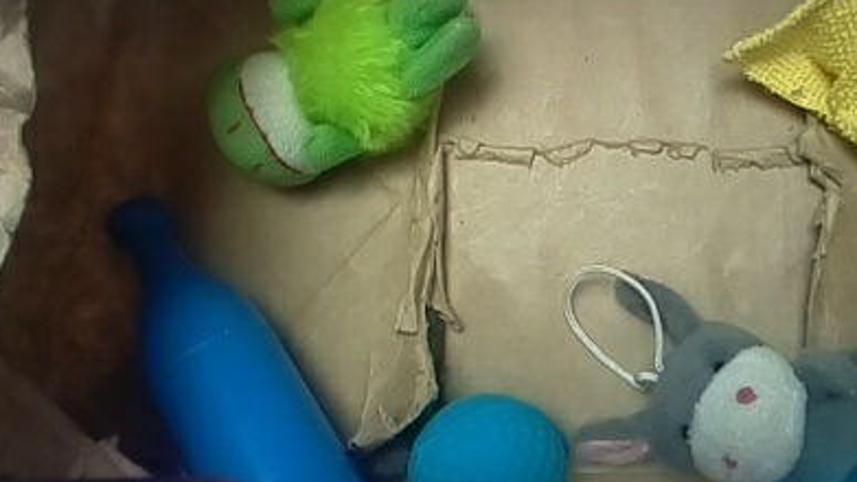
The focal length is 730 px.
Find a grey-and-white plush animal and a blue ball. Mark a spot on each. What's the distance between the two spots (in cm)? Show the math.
Grey-and-white plush animal: at (735, 415), depth ≈ 15.9 cm
Blue ball: at (487, 465), depth ≈ 17.2 cm
Difference across the image ≈ 5.7 cm
Depth difference = 17.2 - 15.9 = 1.3 cm
Distance = √(difference across the image² + depth difference²) = √(5.7² + 1.3²) = 5.8 cm
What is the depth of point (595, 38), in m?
0.21
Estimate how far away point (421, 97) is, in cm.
18.4
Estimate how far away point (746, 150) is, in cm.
20.1
